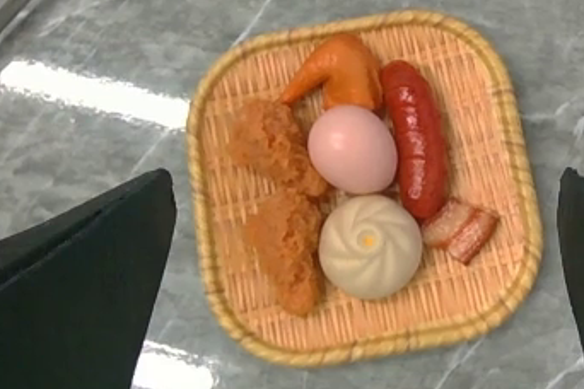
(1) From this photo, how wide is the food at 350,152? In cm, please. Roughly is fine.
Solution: 5 cm
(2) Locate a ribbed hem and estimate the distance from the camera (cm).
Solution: not in the image
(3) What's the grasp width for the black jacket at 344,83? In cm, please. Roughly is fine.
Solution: no black jacket in this image
